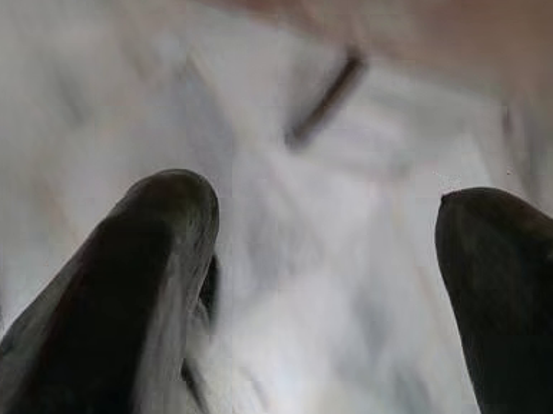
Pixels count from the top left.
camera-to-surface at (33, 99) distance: 24.2 inches
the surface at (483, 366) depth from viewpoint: 3.2 inches
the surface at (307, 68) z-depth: 25.2 inches
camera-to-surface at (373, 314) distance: 26.4 inches
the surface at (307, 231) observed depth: 25.8 inches
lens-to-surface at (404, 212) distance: 26.1 inches
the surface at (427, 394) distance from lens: 26.9 inches
